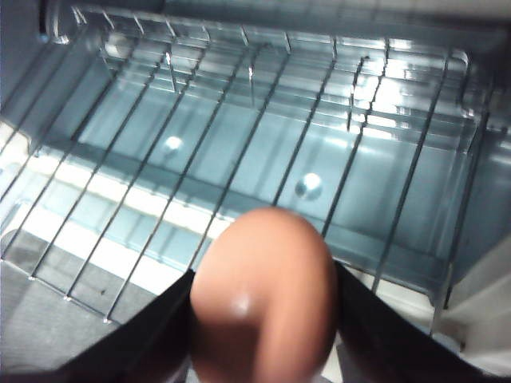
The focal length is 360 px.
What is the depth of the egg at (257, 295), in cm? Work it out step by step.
Physical size ≈ 3.8 cm
Endpoints: (190, 295), (335, 295)
Size in pixels = 335 - 190 = 145 px
Depth = focal length × physical size / size in pixels = 360 × 3.8 / 145 = 9.4 cm
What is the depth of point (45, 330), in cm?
23.3
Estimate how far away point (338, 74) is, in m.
0.21
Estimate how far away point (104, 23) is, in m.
0.25
